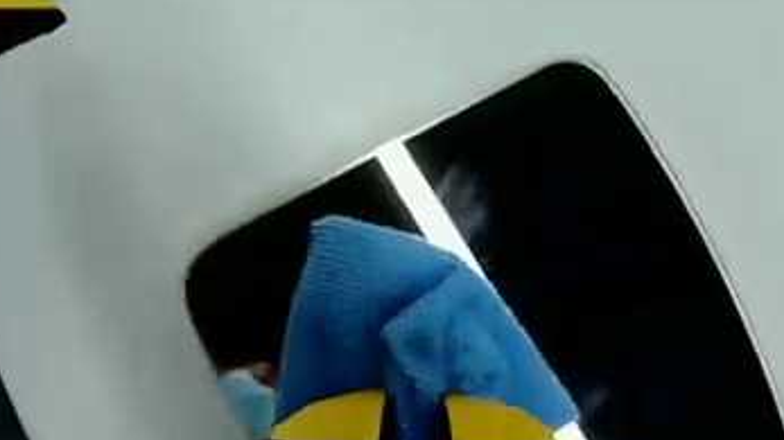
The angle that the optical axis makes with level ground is 80 deg.
